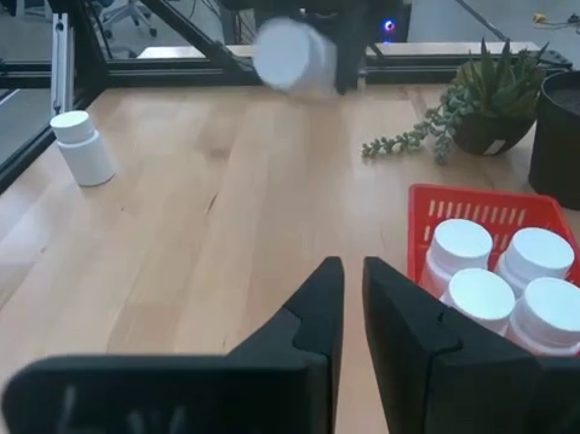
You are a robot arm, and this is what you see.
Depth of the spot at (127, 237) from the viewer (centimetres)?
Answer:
37.1 cm.
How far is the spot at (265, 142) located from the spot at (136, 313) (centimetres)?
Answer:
26.0 cm.
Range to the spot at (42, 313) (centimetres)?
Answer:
31.1 cm.
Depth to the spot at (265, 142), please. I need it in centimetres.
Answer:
48.6 cm.
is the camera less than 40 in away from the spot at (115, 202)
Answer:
Yes.
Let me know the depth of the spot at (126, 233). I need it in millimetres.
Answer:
374 mm.
